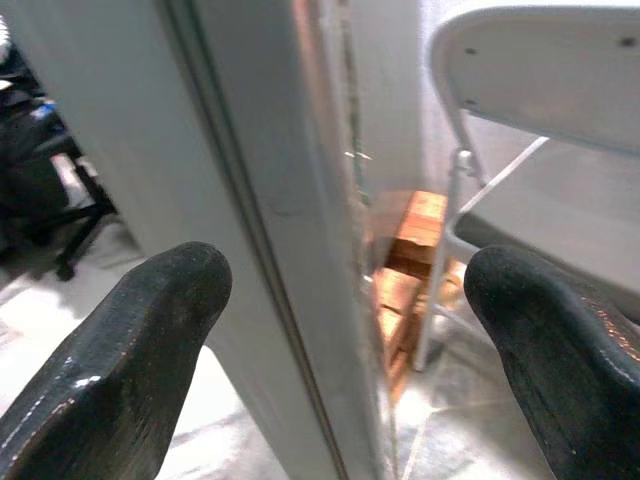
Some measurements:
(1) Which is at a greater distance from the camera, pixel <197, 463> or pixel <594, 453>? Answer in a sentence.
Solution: Pixel <197, 463> sits farther back.
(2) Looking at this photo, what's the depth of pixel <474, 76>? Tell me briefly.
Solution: Depth: 464 mm.
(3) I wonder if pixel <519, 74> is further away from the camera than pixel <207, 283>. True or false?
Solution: True.
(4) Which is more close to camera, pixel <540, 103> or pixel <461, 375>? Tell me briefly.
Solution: Going with pixel <540, 103>.
